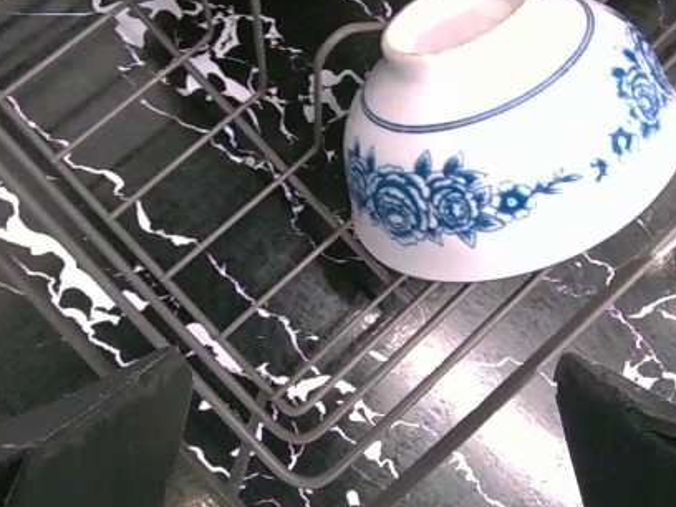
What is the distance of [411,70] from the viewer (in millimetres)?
190

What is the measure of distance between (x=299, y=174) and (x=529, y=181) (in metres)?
0.125

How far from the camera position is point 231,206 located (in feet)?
0.895

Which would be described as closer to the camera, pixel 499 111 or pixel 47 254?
pixel 499 111

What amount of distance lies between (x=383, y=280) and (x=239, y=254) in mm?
62

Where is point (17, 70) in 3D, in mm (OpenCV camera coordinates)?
(-129, -74, 272)

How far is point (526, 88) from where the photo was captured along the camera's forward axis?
0.174 metres

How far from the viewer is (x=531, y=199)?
0.575 ft

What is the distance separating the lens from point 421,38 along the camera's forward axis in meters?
0.198

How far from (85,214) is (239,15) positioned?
107 millimetres

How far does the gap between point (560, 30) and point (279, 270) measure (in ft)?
0.471

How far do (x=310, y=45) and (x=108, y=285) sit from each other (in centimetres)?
13.3

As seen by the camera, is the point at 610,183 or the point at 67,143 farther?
the point at 67,143

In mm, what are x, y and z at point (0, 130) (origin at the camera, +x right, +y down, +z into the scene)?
(-131, -48, 262)

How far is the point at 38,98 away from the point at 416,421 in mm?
203

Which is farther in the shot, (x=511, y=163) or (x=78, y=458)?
(x=511, y=163)

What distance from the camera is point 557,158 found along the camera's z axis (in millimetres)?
172

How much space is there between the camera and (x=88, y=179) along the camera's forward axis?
26.8 cm

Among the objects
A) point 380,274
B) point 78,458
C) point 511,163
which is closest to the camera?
point 78,458

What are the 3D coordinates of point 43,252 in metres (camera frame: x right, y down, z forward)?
(-0.115, 0.000, 0.261)

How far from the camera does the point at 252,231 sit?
0.272 metres

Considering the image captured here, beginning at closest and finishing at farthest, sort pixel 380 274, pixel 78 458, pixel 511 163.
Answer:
1. pixel 78 458
2. pixel 511 163
3. pixel 380 274

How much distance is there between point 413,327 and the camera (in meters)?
0.273
